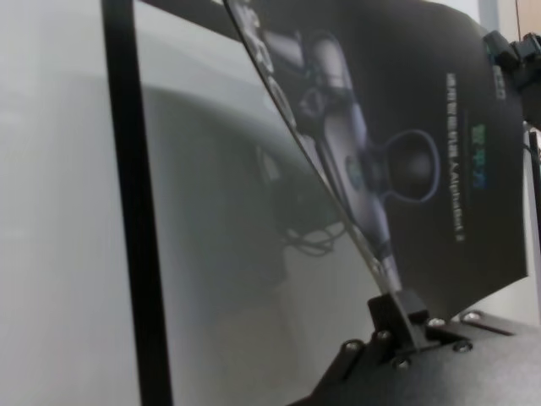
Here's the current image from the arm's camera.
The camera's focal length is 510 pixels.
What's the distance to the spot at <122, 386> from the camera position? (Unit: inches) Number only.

13.1

